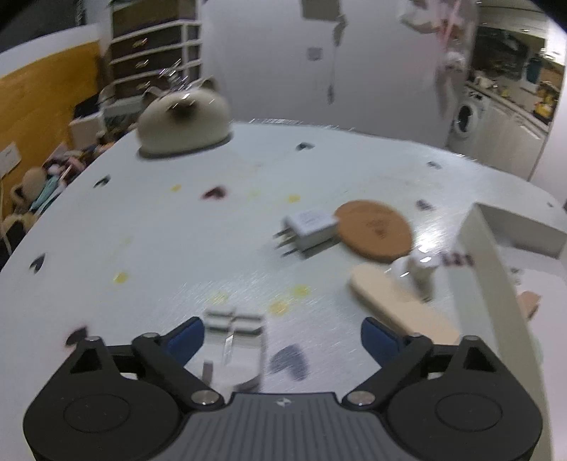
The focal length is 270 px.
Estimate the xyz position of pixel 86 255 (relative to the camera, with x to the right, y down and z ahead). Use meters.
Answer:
(-0.231, -0.005, 0.249)

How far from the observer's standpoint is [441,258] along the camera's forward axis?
26.8 cm

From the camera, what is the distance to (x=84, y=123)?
742 millimetres

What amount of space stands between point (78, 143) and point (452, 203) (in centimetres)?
130.0

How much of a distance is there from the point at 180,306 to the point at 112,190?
10.05 inches

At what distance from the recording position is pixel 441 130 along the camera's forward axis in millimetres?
952

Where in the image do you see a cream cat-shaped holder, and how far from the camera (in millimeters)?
(184, 119), 364 millimeters

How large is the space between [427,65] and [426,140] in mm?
371

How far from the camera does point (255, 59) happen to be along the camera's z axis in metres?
0.86

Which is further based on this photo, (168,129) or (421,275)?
(168,129)

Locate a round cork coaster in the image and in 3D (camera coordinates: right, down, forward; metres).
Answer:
(374,231), at (0.101, -0.031, 0.280)

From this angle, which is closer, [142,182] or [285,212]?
[285,212]

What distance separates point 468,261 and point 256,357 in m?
0.27

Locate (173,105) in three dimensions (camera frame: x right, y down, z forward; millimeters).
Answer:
(-176, -248, 347)

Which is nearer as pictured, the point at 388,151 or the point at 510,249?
the point at 510,249

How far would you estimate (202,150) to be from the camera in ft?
1.36

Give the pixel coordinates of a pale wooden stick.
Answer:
[397, 305]

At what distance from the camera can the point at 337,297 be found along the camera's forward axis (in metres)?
0.23

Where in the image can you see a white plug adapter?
(309, 227)

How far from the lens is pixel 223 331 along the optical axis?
0.20 meters

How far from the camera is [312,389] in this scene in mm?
174
